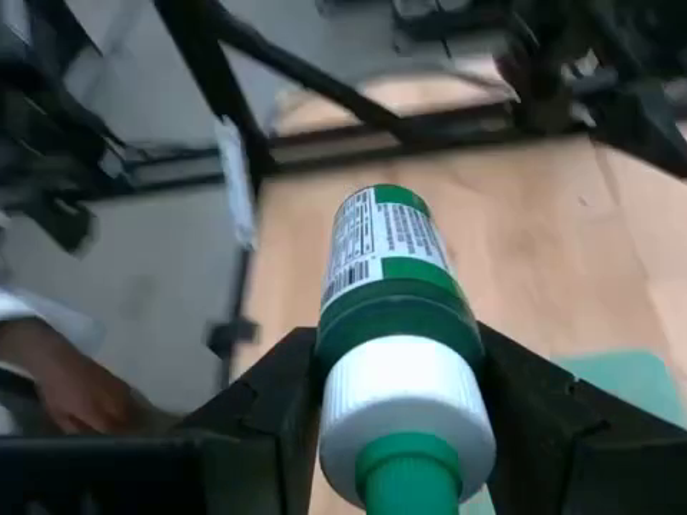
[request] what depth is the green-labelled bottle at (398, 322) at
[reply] 81 millimeters
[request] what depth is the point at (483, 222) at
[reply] 520 millimeters
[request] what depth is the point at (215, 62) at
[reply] 502 millimeters
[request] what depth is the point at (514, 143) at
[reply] 574 millimeters
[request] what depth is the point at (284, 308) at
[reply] 520 millimeters
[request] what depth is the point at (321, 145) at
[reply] 628 millimeters
